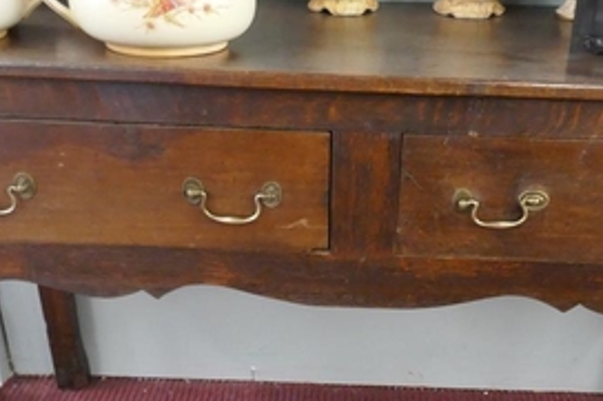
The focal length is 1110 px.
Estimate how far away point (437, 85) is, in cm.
125.4
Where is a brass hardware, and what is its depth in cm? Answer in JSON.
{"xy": [258, 200], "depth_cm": 133.3}
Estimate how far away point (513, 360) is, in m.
2.09
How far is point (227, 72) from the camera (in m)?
1.26
